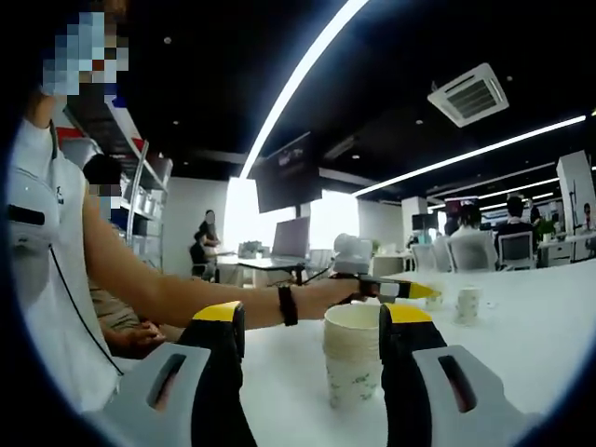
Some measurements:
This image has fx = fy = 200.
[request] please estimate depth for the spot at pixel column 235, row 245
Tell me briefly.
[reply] The depth is 4.73 m.
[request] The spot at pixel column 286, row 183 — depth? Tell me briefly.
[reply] The spot at pixel column 286, row 183 sits about 1.15 m away.
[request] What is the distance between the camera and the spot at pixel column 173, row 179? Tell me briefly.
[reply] Somewhere near 4.37 m.
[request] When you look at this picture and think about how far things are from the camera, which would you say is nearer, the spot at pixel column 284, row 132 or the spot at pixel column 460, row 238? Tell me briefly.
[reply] It's the spot at pixel column 460, row 238.
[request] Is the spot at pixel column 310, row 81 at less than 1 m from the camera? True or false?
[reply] false
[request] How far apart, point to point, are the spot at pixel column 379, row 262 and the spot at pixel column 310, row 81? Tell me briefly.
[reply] I get 3.93 m.
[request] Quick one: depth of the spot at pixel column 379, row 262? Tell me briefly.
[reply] The camera is 4.33 m from the spot at pixel column 379, row 262.
